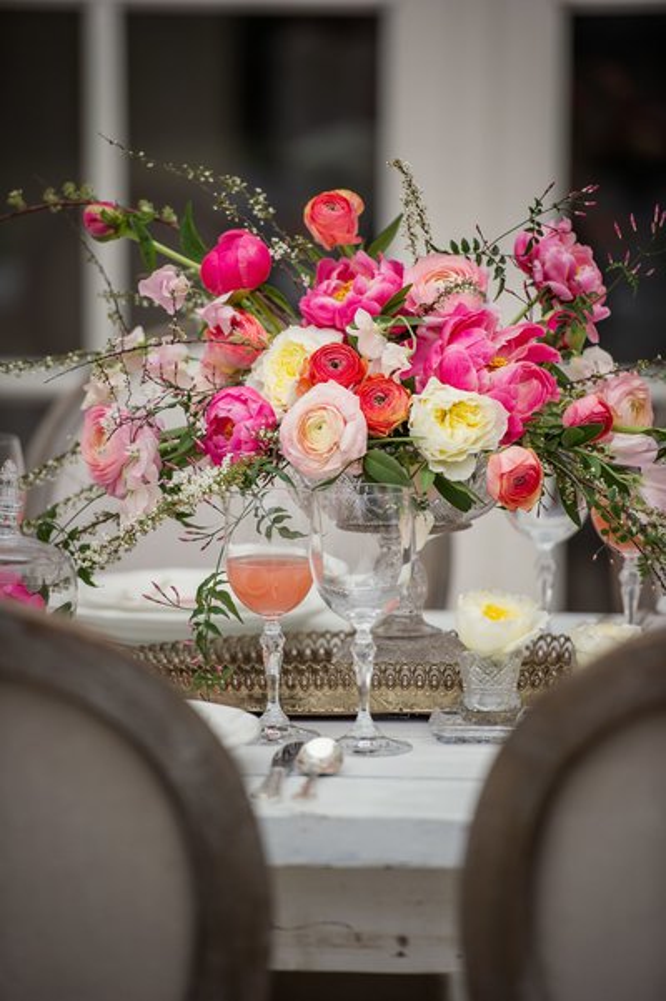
Prompt: How broad is the silver spoon?
Response: about 0.03 m

Prompt: Am I right that the pink beverage near [270, 582] is wider than 0.028 m?
Response: yes

Prompt: How wide does the hand have to open to take the glass with pink drink near [272, 578]?
Response: about 0.06 m

Prompt: Depth of the silver spoon from the viewer?
Response: about 1.59 m

Prompt: Can I get the width of the crystal wine glass near [363, 578]?
Response: about 0.06 m

Prompt: Okay, and how long is the glass with pink drink near [272, 578]?
Response: about 0.19 m

Prompt: From the image, estimate how long the crystal wine glass near [363, 578] really is.
Response: about 0.19 m

